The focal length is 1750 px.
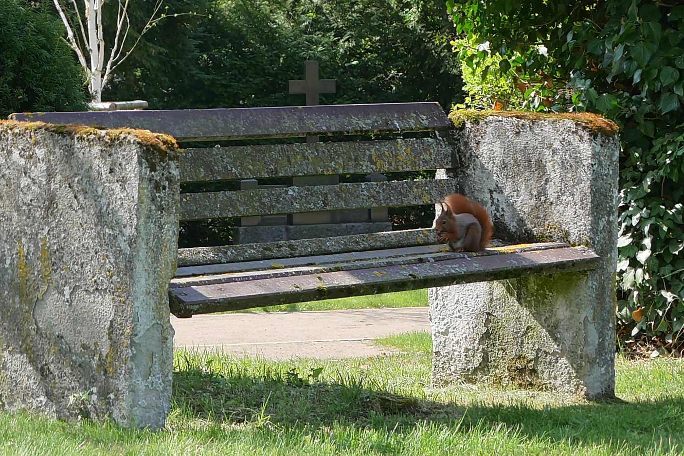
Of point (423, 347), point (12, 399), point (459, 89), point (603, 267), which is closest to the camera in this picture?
point (12, 399)

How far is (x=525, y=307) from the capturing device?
9.74 meters

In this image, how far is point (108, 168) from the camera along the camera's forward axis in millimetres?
6716

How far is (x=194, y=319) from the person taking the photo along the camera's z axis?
1658 cm

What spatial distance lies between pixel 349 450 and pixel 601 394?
2.79 metres

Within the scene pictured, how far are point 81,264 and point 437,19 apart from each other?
71.9 feet

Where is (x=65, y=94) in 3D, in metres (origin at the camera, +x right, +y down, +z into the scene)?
(-1.69, -0.82, 10.67)

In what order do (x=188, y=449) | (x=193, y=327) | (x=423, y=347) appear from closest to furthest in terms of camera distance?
1. (x=188, y=449)
2. (x=423, y=347)
3. (x=193, y=327)

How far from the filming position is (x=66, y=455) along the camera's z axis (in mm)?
6050

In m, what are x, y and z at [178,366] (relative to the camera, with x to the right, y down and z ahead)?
(-0.96, 0.82, 10.27)

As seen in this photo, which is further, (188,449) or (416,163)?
(416,163)

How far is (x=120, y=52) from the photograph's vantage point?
80.7 ft

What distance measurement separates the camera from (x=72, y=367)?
7136mm

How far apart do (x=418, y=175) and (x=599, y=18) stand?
52.7 feet

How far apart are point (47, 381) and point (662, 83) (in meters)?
4.39

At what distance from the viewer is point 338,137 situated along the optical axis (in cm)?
2684

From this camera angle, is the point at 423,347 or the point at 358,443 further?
the point at 423,347

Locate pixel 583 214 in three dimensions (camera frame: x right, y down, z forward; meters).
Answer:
(1.25, -0.07, 9.09)

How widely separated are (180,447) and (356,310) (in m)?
11.6

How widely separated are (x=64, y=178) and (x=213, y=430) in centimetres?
118

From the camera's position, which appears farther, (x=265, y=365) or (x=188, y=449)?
(x=265, y=365)

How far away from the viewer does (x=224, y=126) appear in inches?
336

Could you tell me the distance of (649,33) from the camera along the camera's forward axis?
10116 mm
